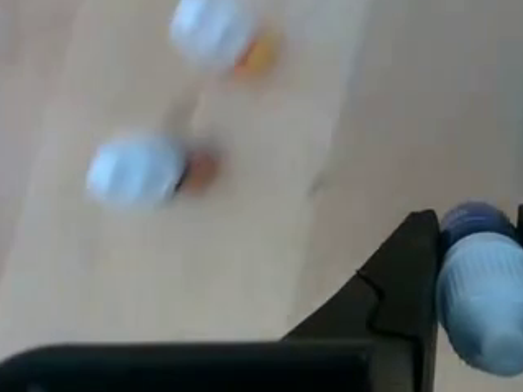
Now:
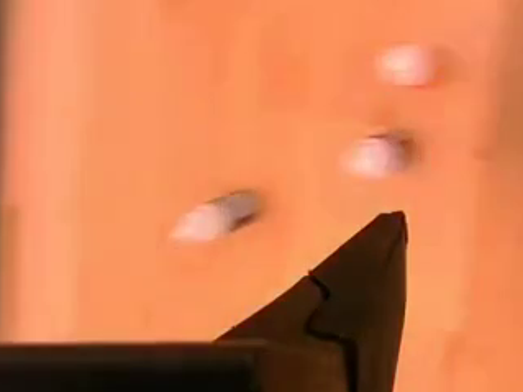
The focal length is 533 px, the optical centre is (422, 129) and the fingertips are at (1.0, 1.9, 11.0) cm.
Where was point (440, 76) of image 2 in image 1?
[267, 56]
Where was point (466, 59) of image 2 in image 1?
[312, 39]
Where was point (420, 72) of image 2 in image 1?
[236, 38]
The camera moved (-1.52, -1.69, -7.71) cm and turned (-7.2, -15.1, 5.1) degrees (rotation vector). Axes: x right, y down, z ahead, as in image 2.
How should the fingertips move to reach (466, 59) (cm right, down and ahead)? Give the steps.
In image 1: (312, 39)
Lens distortion: small
Without the rotation = (312, 39) rotated by (7.2, 15.1, -5.1) degrees = (442, -25)
Parallax in y = -25 - 59 = -84 px
Pixels from centre = -25 - 129 = -154 px
Depth = (focal length × move down - pixels from centre × move ahead) / parallax = (533 × (-1.69) - (-154) × (-7.71)) / (-84) = (-900.77 - 1187.34) / (-84) = -2088.11 / (-84) = 24.9 cm
Right of the camera = (x - centre x) × depth / focal length = (466 - 422) × 24.9 / 533 = 2.1 cm
Down from the camera = (y - centre y) × depth / focal length = (59 - 129) × 24.9 / 533 = -3.3 cm
From the fingertips = (right, down, depth) - fingertips = (2.1, -3.3, 24.9) - (1.0, 1.9, 11.0) = (1.1, -5.2, 13.9) cm
If I closed now, would that point be between the fingertips? no
